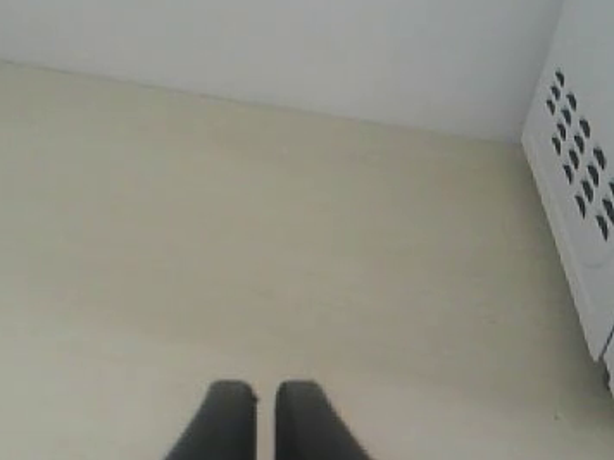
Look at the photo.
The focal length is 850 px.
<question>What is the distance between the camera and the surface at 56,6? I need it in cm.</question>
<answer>Roughly 64.9 centimeters from the viewpoint.</answer>
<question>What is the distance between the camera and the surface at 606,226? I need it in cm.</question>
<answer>Roughly 43.6 centimeters from the viewpoint.</answer>
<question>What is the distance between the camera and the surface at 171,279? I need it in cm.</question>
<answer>Roughly 45.0 centimeters from the viewpoint.</answer>
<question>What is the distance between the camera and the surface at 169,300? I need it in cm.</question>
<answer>Roughly 43.5 centimeters from the viewpoint.</answer>
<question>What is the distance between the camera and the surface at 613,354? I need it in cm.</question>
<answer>Roughly 40.4 centimeters from the viewpoint.</answer>
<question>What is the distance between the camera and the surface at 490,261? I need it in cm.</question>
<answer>Roughly 51.5 centimeters from the viewpoint.</answer>
